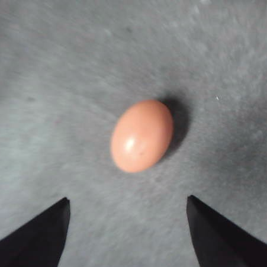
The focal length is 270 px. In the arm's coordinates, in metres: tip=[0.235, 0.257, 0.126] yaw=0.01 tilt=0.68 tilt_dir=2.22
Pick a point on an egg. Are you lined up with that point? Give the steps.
Egg: at (142, 135)
Where the gripper would land if it went straight down: (181, 197)
Gap right in the image ~ -0.018 m
Gap up in the image ~ 0.044 m
Image right, in the arm's axes = (cos(yaw), sin(yaw)) = (cos(0.01), sin(0.01)) = (1.000, 0.010)
Image up, in the arm's axes = (-sin(yaw), cos(yaw)) = (-0.010, 1.000)
Move = gap right * image right + gap up * image up = -0.018 * (1.000, 0.010) + 0.044 * (-0.010, 1.000) = (-0.018, 0.044) m
New position = tip + move = (0.235, 0.257) + (-0.018, 0.044) = (0.217, 0.301) m
Distance to move = sqrt((-0.018)**2 + 0.044**2) = 0.048 m
Lined up (within 0.02 m)? 0.048 >= 0.02, so no
